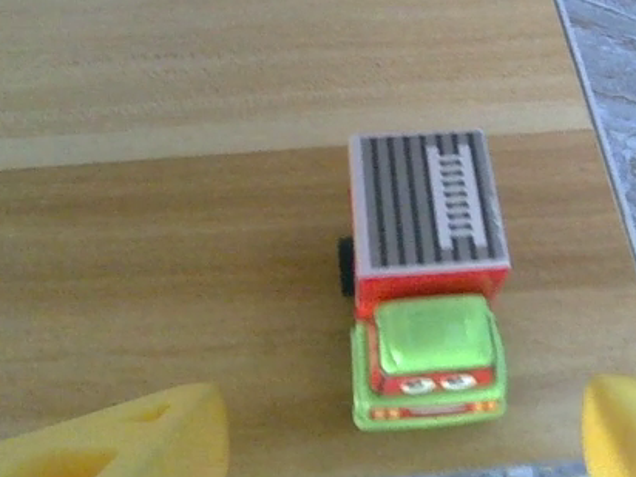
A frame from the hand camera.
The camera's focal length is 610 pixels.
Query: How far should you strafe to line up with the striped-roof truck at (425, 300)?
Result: Right 0.004 m.
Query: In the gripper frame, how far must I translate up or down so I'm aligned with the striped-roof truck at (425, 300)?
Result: Up 0.007 m.
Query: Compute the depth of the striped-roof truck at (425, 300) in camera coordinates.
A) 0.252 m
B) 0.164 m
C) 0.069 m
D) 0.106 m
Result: D
